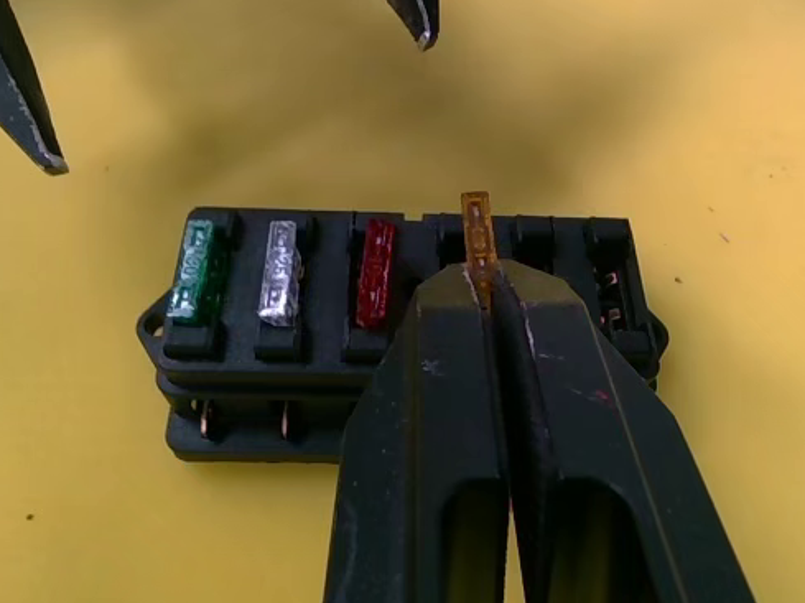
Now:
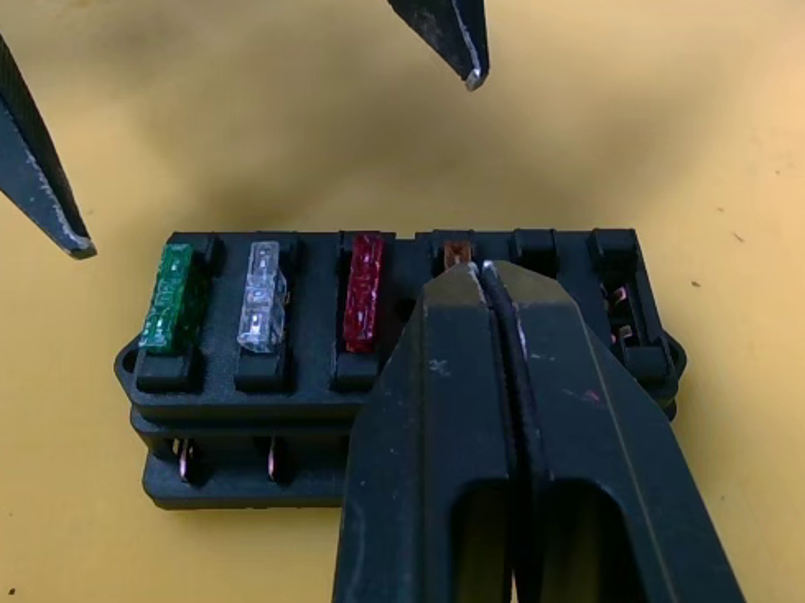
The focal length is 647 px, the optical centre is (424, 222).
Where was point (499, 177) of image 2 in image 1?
[463, 135]
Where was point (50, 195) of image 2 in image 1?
[27, 116]
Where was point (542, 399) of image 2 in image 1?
on the gripper
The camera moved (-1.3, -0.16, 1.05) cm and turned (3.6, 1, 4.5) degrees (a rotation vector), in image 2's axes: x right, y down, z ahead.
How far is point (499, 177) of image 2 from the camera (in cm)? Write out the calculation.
Same point in image 1: (463, 135)
Lens distortion: small
With the camera's turn undone = (463, 135) rotated by (-3.6, -1, -4.5) degrees = (446, 174)
Disparity in x = 446 − 499 = -53 px
Pixels from centre = 446 − 424 = 22 px
Depth = (focal length × move right − pixels from centre × move ahead) ÷ disparity = (647 × (-1.3) − 22 × 1.05) ÷ (-53) = (-841.1 − 23.1) ÷ (-53) = -864.2 ÷ (-53) = 16.3 cm
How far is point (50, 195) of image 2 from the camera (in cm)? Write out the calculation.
Same point in image 1: (27, 116)
Lens distortion: small
With the camera's turn undone = (27, 116) rotated by (-3.6, -1, -4.5) degrees = (9, 188)
Disparity in x = 9 − 50 = -41 px
Pixels from centre = 9 − 424 = -415 px
Depth = (focal length × move right − pixels from centre × move ahead) ÷ disparity = (647 × (-1.3) − (-415) × 1.05) ÷ (-41) = (-841.1 − (-435.75)) ÷ (-41) = -405.35 ÷ (-41) = 9.9 cm
